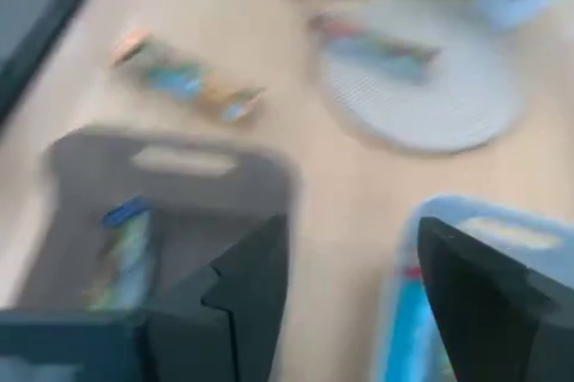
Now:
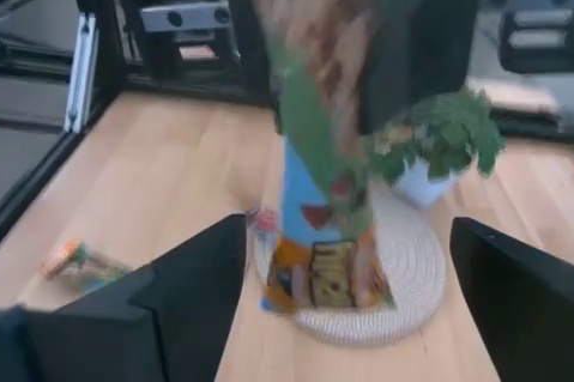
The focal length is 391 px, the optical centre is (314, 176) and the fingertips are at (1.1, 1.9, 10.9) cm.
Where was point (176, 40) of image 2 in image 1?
out of view
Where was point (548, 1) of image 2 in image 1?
out of view
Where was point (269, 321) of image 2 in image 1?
[343, 137]
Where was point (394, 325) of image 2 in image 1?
[460, 141]
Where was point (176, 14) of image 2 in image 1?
out of view
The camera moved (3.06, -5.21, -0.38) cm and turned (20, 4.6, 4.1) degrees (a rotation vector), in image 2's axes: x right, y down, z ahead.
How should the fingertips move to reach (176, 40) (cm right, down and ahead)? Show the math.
Same point in image 1: out of view, so can't triangulate
Estimated depth ≈ 17.2 cm
Right of the camera = (x - centre x) · depth / focal length = (176 - 314) · 17.2 / 391 = -6.1 cm
Down from the camera = (y - centre y) · depth / focal length = (40 - 176) · 17.2 / 391 = -6.0 cm
From the fingertips = (right, down, depth) - fingertips = (-6.1, -6.0, 17.2) - (1.1, 1.9, 10.9) = (-7.2, -7.9, 6.3) cm
Between the fingers? no
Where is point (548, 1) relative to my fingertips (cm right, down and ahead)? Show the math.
Same point in image 1: out of view, so can't triangulate
Estimated depth ≈ 14.0 cm
Right of the camera = (x - centre x) · depth / focal length = (548 - 314) · 14.0 / 391 = 8.4 cm
Down from the camera = (y - centre y) · depth / focal length = (1 - 176) · 14.0 / 391 = -6.3 cm
From the fingertips = (right, down, depth) - fingertips = (8.4, -6.3, 14.0) - (1.1, 1.9, 10.9) = (7.3, -8.2, 3.1) cm
Between the fingers? no
